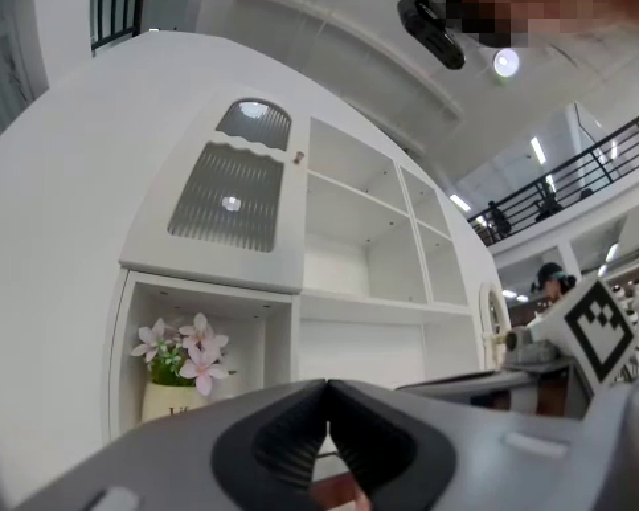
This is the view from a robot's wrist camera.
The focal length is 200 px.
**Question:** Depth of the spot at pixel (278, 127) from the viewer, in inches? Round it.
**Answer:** about 20in

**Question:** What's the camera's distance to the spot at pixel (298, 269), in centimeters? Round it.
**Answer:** about 35cm

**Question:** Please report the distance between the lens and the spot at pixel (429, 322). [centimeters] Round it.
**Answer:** about 72cm

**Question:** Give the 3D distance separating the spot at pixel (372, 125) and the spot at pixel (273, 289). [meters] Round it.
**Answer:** about 1.79m

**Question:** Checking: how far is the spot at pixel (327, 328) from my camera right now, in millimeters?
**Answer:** about 600mm

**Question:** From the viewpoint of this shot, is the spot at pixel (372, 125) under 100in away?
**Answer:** yes

